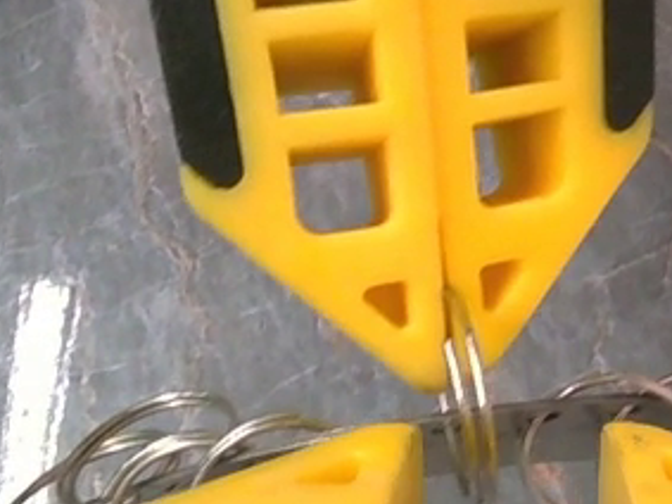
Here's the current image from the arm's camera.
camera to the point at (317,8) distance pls 9.2 cm
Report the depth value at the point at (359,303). 10.3 cm
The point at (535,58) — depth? 10.2 cm
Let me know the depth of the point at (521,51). 10.5 cm
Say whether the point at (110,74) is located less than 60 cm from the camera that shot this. Yes
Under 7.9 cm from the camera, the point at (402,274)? No
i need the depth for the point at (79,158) 30.4 cm
